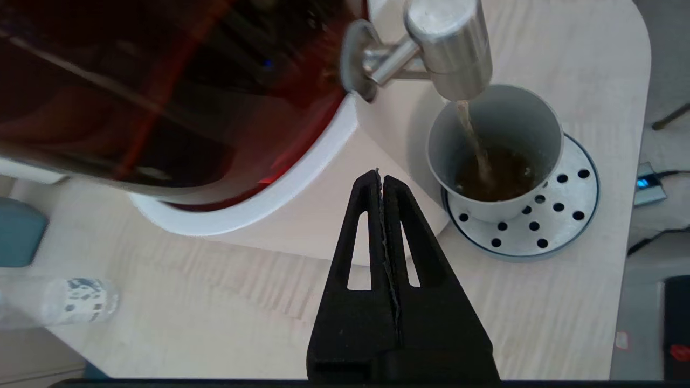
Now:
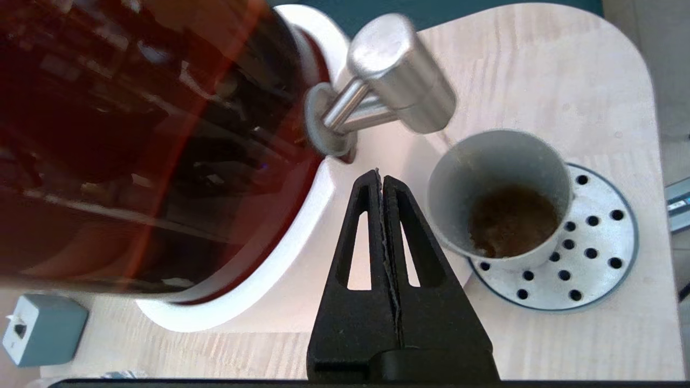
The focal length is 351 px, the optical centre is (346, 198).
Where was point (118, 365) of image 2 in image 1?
[83, 273]
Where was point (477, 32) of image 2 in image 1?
out of view
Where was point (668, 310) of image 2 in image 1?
[616, 264]
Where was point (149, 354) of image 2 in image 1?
[118, 265]
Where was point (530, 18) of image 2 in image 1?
out of view
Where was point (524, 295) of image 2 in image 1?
[497, 244]
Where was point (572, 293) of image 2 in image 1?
[539, 241]
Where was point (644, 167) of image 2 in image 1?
[625, 140]
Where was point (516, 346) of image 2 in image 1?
[482, 284]
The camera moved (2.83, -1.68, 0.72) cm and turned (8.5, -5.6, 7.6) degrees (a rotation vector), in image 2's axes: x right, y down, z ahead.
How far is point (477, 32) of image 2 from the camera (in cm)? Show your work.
Match in image 1: out of view, so can't triangulate
Depth ≈ 40.6 cm
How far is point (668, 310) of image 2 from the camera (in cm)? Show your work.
Match in image 1: (616, 264)
Lens distortion: small
Corrected for the turn = (616, 264) rotated by (-8.5, 5.6, -7.6) degrees = (697, 284)
Disparity in x = 697 − 668 = 29 px
Pixels from centre = 697 − 346 = 351 px
Depth = (focal length × move right − pixels from centre × move ahead) ÷ disparity = (351 × 2.83 − 351 × 0.72) ÷ 29 = (993.33 − 252.72) ÷ 29 = 740.61 ÷ 29 = 25.5 cm
